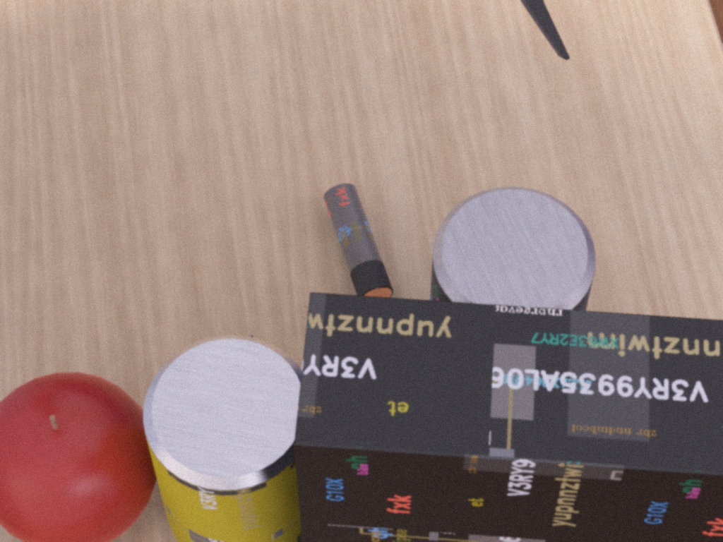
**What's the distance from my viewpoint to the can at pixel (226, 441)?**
about 78.2 centimetres

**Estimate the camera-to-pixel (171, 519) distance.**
about 84.6 centimetres

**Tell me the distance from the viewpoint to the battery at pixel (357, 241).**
about 93.6 centimetres

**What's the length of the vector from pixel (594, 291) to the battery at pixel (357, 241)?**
about 12.5 centimetres

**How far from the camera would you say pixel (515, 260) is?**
about 82.5 centimetres

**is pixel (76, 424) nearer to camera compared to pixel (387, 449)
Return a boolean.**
false

